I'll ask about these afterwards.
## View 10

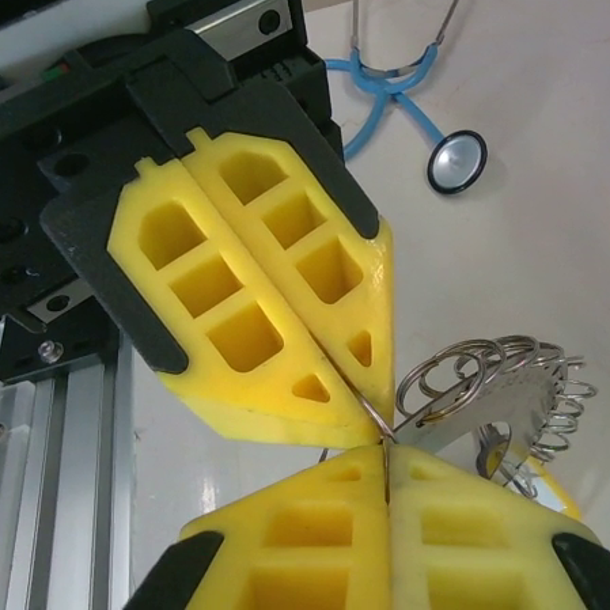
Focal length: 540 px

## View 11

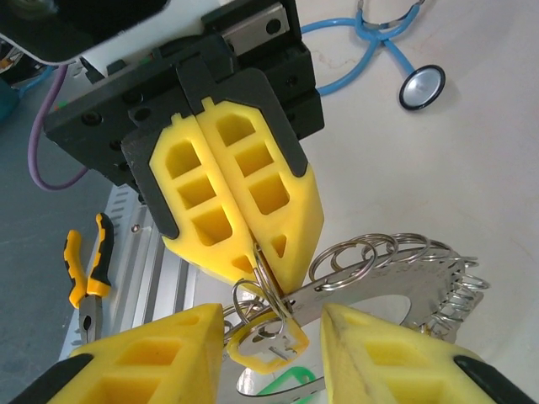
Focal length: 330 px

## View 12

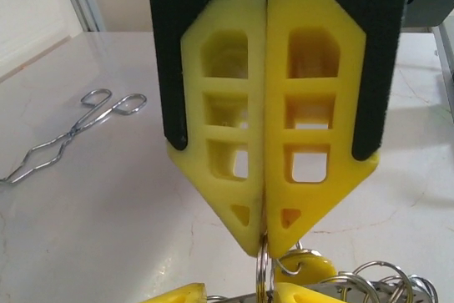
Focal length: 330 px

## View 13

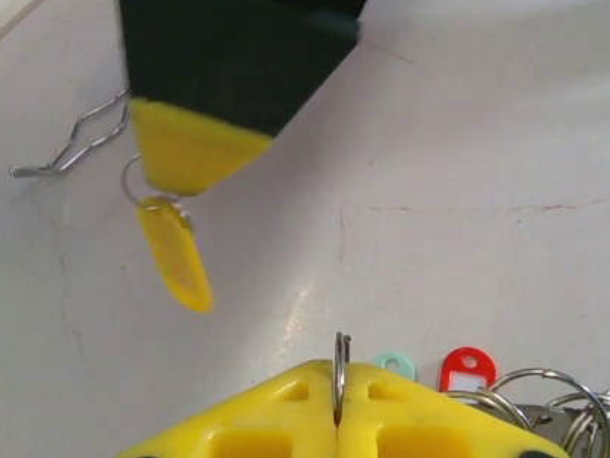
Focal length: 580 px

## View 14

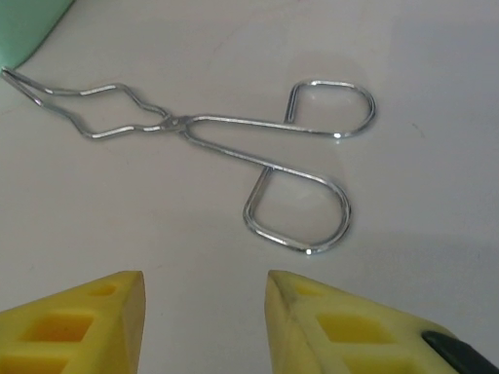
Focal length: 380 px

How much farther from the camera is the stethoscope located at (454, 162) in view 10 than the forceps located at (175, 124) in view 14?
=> 0.134 m
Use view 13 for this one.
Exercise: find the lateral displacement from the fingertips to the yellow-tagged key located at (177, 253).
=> 0.049 m to the left
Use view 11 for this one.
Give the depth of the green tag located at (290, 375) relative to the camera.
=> around 0.222 m
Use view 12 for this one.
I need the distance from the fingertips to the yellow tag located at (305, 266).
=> around 0.027 m
